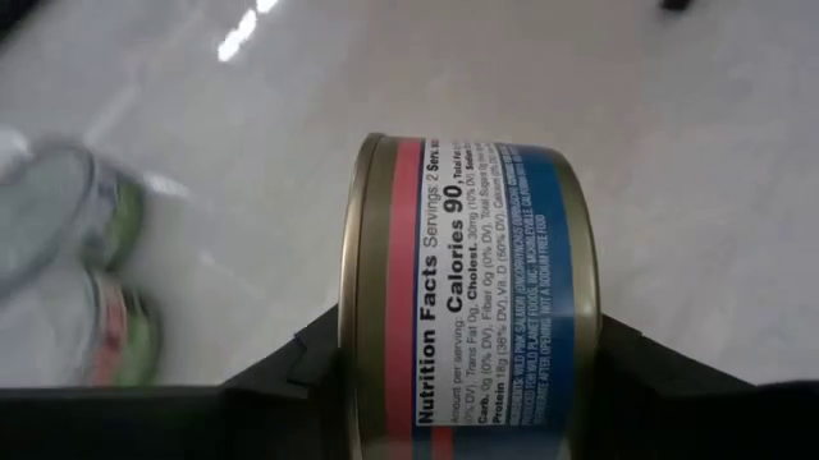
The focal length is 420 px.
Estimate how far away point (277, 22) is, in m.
0.277
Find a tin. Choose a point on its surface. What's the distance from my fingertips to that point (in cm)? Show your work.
Where the fingertips would meet: pixel (451, 306), depth ≈ 11.0 cm
Tin: pixel (470, 325), depth ≈ 6.9 cm
Forward = object depth - fingertip depth = 6.9 - 11.0 = -4.1 cm
Right of the fingertips ≈ -0.1 cm
Down from the fingertips ≈ -0.4 cm
Total distance = √(forward² + right² + down²) = √((-4.1)² + (-0.1)² + (-0.4)²) = 4.1 cm
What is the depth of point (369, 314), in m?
0.070
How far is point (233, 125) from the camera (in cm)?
24.5
